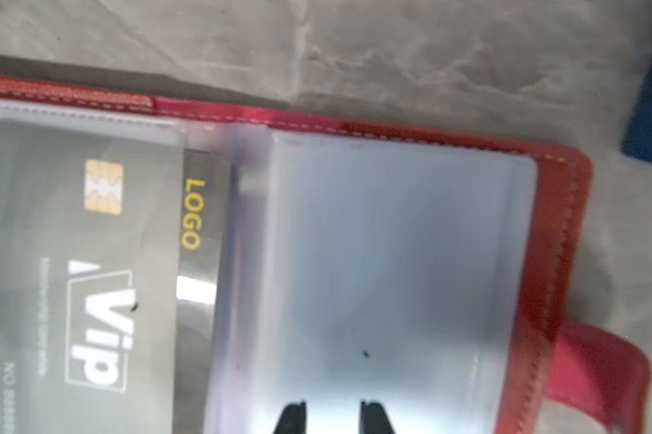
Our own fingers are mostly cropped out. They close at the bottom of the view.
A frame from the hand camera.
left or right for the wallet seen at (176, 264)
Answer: My answer: left.
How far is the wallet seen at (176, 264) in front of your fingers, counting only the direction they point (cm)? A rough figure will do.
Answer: 2 centimetres from the fingertips.
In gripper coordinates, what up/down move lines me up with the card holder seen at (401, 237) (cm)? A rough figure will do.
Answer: Move 3 centimetres up.
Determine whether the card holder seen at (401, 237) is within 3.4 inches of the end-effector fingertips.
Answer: Yes
